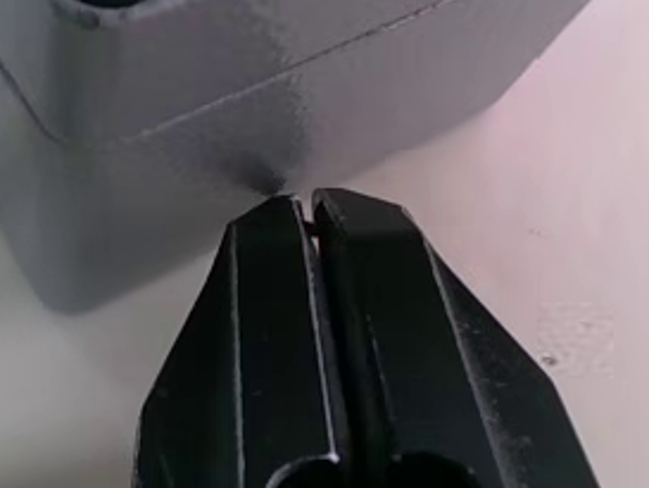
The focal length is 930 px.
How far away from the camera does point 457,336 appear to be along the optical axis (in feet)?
0.25

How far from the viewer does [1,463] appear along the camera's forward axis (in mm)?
93

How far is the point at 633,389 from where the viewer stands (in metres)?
0.12

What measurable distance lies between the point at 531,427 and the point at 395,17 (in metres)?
0.03

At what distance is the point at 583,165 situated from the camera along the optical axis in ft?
0.42

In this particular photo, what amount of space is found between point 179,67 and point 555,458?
0.04 m

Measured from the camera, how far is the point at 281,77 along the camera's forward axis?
0.07m

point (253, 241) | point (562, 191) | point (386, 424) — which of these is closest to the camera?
point (386, 424)

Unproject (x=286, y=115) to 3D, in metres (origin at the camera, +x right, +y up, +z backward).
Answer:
(-0.003, 0.011, -0.080)

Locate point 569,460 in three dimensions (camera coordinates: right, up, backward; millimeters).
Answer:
(17, -15, -68)

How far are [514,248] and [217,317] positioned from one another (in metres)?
0.05

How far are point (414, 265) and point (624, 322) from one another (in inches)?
1.84

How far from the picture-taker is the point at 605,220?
0.408ft

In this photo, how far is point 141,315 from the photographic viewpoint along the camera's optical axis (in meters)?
0.10

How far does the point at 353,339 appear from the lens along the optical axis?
0.248ft

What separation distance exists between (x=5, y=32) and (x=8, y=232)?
0.129 feet

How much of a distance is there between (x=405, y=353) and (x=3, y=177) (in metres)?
0.04

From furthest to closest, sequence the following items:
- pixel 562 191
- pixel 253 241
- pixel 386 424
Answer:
pixel 562 191
pixel 253 241
pixel 386 424

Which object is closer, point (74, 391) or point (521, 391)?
point (521, 391)

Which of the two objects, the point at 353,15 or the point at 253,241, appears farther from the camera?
the point at 253,241

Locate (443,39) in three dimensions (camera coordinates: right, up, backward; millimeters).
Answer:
(11, 19, -85)

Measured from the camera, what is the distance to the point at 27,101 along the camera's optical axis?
6.8 cm

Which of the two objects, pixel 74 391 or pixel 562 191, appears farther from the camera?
pixel 562 191
